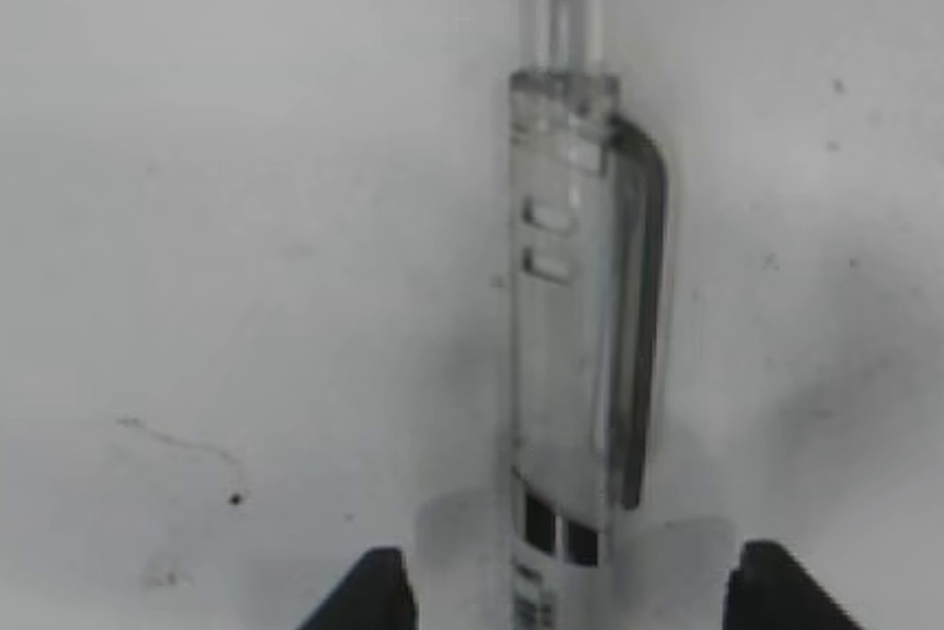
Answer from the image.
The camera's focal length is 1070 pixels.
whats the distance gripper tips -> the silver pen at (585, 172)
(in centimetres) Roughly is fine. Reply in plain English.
The silver pen at (585, 172) lies roughly 5 centimetres from the fingertips.
